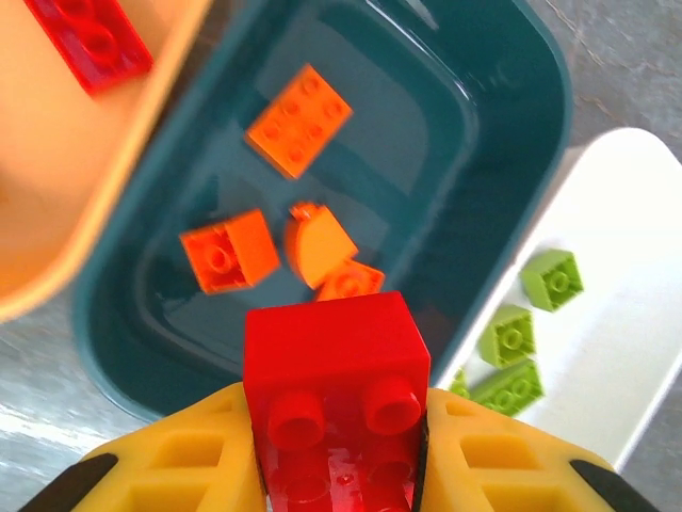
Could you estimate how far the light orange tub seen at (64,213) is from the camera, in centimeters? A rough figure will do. The light orange tub seen at (64,213) lies at roughly 20 centimeters from the camera.
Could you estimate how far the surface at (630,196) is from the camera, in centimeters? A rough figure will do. The surface at (630,196) lies at roughly 28 centimeters from the camera.
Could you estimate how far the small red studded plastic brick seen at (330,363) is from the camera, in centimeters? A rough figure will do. The small red studded plastic brick seen at (330,363) lies at roughly 7 centimeters from the camera.
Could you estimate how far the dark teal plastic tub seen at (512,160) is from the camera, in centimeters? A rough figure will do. The dark teal plastic tub seen at (512,160) lies at roughly 24 centimeters from the camera.
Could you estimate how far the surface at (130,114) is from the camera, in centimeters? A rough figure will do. The surface at (130,114) lies at roughly 20 centimeters from the camera.
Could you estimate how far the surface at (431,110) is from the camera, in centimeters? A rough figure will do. The surface at (431,110) lies at roughly 26 centimeters from the camera.
